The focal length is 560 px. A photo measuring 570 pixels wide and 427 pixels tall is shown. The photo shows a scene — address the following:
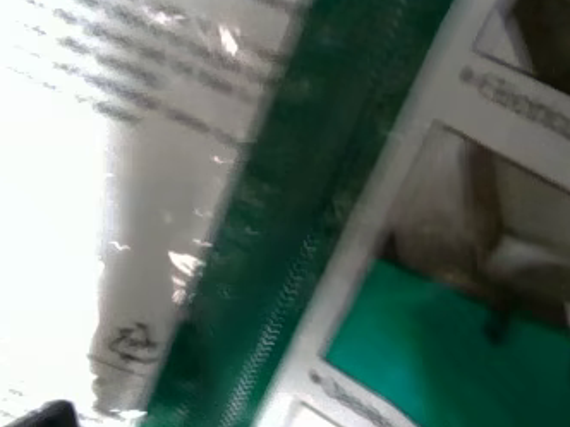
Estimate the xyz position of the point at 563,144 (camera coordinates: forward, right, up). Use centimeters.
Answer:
(8.3, 4.3, 1.0)

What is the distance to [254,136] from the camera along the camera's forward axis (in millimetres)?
91

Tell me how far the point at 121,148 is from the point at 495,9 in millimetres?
64

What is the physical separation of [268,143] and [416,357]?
0.044m

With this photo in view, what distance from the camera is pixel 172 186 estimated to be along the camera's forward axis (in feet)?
0.314

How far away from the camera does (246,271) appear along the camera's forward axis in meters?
0.096

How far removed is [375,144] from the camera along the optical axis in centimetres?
8.8

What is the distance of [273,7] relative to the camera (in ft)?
0.280

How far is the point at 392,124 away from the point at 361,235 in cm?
1.9

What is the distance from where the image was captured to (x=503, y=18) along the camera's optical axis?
81 mm

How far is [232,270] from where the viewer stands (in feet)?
0.316

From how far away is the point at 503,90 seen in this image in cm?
8.4

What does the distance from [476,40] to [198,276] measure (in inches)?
2.33

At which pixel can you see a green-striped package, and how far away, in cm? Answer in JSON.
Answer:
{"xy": [313, 184], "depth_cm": 9.1}

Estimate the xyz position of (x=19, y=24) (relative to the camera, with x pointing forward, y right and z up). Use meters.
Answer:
(0.096, -0.044, 0.031)
